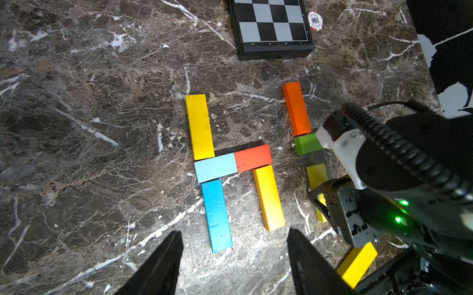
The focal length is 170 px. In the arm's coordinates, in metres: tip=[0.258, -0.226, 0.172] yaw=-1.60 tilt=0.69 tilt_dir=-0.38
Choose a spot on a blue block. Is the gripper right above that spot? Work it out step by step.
Blue block: pixel (212, 188)
Where the gripper would land: (204, 200)
Gap right in the picture: about 0.012 m
Gap up in the picture: about 0.014 m
Picture right, in the arm's axes = (cos(yaw), sin(yaw)) = (cos(-1.60), sin(-1.60)) = (-0.029, -1.000)
Picture up, in the arm's axes = (-sin(yaw), cos(yaw)) = (1.000, -0.029)
Move = gap right * picture right + gap up * picture up = 0.012 * (-0.029, -1.000) + 0.014 * (1.000, -0.029) = (0.014, -0.012) m
Target = tip + move = (0.258, -0.226) + (0.014, -0.012) = (0.272, -0.238) m
Length of the move = sqrt(0.014^2 + (-0.012)^2) = 0.018 m
Lined up (within 0.02 m)? 0.018 < 0.02, so yes
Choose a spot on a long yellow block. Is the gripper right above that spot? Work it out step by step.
Long yellow block: pixel (270, 202)
Where the gripper would land: (204, 200)
Gap right in the picture: about 0.101 m
Gap up in the picture: about -0.007 m
Picture right, in the arm's axes = (cos(yaw), sin(yaw)) = (cos(-1.60), sin(-1.60)) = (-0.029, -1.000)
Picture up, in the arm's axes = (-sin(yaw), cos(yaw)) = (1.000, -0.029)
Move = gap right * picture right + gap up * picture up = 0.101 * (-0.029, -1.000) + (-0.007) * (1.000, -0.029) = (-0.010, -0.101) m
Target = tip + move = (0.258, -0.226) + (-0.010, -0.101) = (0.248, -0.327) m
Length of the move = sqrt((-0.010)^2 + (-0.101)^2) = 0.101 m
Lined up (within 0.02 m)? 0.101 >= 0.02, so no
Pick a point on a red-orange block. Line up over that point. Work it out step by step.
Red-orange block: pixel (291, 88)
Where the gripper would land: (204, 200)
Gap right in the picture: about 0.149 m
Gap up in the picture: about 0.173 m
Picture right, in the arm's axes = (cos(yaw), sin(yaw)) = (cos(-1.60), sin(-1.60)) = (-0.029, -1.000)
Picture up, in the arm's axes = (-sin(yaw), cos(yaw)) = (1.000, -0.029)
Move = gap right * picture right + gap up * picture up = 0.149 * (-0.029, -1.000) + 0.173 * (1.000, -0.029) = (0.169, -0.154) m
Target = tip + move = (0.258, -0.226) + (0.169, -0.154) = (0.427, -0.380) m
Length of the move = sqrt(0.169^2 + (-0.154)^2) = 0.229 m
Lined up to begin with (within 0.02 m)? 0.229 >= 0.02, so no
